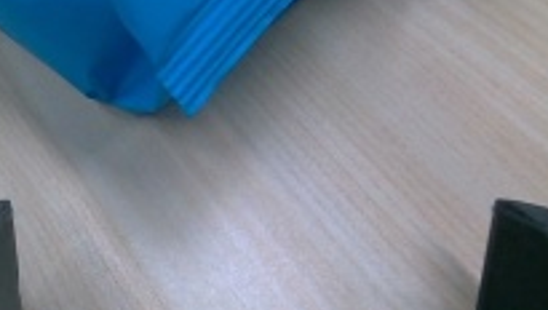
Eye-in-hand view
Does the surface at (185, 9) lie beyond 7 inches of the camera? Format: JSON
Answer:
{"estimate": false}
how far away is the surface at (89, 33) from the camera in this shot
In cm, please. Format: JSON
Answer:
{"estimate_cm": 10.5}
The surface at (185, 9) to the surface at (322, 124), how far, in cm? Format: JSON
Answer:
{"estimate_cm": 4.1}
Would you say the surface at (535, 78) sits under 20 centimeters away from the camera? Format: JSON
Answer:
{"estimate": true}
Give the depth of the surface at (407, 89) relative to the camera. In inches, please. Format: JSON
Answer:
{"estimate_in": 5.2}
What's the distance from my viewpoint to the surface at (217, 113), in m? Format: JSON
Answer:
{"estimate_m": 0.124}
